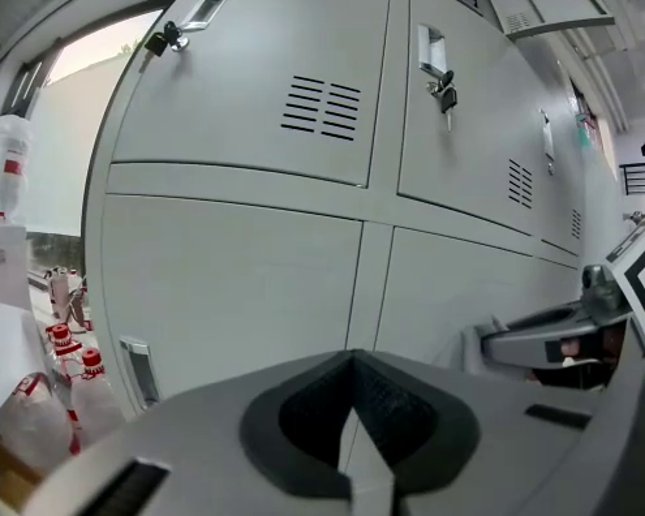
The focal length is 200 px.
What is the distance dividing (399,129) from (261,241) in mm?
171

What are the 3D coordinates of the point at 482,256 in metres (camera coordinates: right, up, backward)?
(0.194, 0.002, -0.192)

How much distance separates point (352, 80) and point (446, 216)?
0.567 feet

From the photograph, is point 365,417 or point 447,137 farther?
point 447,137

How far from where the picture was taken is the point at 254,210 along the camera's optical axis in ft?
0.526

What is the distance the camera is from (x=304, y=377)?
3.08 inches

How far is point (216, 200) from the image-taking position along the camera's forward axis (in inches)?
6.14

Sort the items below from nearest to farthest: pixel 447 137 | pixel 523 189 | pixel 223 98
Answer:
pixel 223 98
pixel 447 137
pixel 523 189

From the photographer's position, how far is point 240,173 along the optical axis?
15.6cm

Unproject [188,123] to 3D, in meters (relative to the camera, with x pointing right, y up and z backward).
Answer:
(-0.127, 0.122, -0.145)

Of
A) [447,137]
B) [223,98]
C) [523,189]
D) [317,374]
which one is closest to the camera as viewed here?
[317,374]

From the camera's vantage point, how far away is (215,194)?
0.155 m

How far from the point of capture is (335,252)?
0.171 metres

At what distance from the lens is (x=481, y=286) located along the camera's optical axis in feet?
0.645

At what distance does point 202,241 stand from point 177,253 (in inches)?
1.05

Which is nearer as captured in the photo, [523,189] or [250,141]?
[250,141]

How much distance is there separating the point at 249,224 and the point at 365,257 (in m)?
0.105

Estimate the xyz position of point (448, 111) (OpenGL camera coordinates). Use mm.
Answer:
(119, 145, -140)

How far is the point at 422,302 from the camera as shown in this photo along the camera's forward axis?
18.7 centimetres

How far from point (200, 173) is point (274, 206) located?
7.3 cm

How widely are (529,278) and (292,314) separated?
35.5 cm

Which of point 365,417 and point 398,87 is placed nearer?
point 365,417

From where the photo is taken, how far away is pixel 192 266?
0.159m
